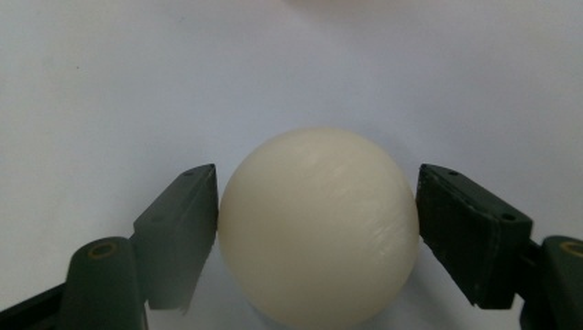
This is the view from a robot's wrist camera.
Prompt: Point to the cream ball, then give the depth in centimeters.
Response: [318, 227], 8 cm

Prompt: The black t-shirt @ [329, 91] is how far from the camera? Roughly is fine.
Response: not in the image

